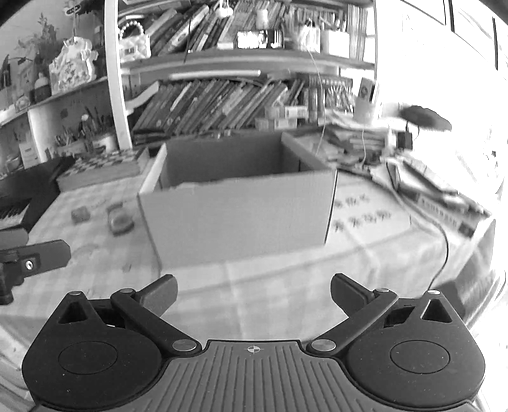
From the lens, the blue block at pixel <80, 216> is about 39 centimeters away.
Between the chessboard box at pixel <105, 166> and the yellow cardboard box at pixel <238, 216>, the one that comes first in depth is the yellow cardboard box.
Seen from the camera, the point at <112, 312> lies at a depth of 7 centimeters.
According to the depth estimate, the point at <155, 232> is 27 centimeters from the camera.
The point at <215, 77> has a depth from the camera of 69 centimeters.
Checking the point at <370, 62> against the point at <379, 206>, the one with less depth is the point at <379, 206>.
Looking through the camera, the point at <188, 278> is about 29 centimeters away.
